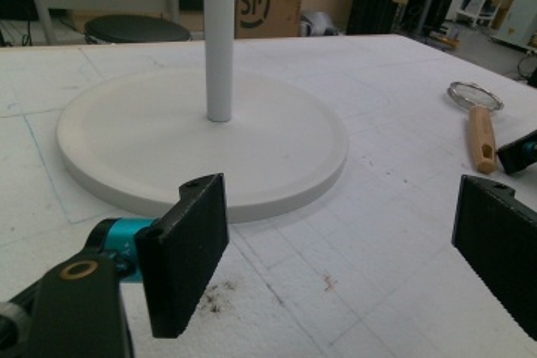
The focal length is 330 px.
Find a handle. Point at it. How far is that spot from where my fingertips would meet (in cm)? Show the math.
Where the fingertips would meet: pixel (338, 200), depth ≈ 11.4 cm
Handle: pixel (481, 126), depth ≈ 34.5 cm
Forward = object depth - fingertip depth = 34.5 - 11.4 = 23.1 cm
Right of the fingertips ≈ 17.3 cm
Down from the fingertips ≈ -6.4 cm
Straight-line distance = √(forward² + right² + down²) = √(23.1² + 17.3² + (-6.4)²) = 29.6 cm
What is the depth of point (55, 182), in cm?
18.9
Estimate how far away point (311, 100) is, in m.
0.324
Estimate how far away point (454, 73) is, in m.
0.576
